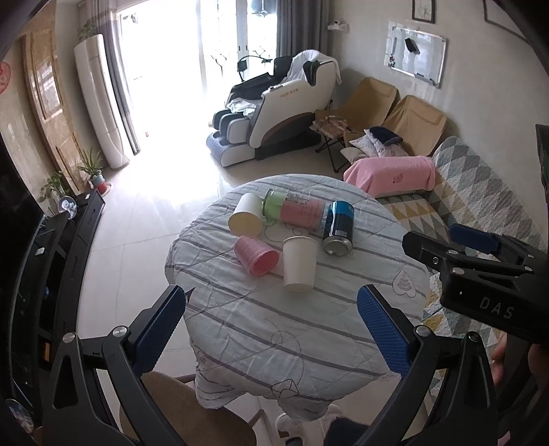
- Pixel (383, 127) and pixel (300, 223): which of them is farther from the lens?
- pixel (383, 127)
- How much depth separates pixel (411, 334) from pixel (230, 263)?
- 35.2 centimeters
- Please tell me the depth of pixel (439, 195) as seen from the camera.
- 98.1 centimeters
- From where this photo was taken, how far away is pixel (327, 99)?
- 182.4 centimeters
- Give me the range from the camera to pixel (260, 214).
- 44.4 centimeters
- Please estimate how far pixel (327, 99) lies from pixel (439, 195).
- 145.9 centimeters
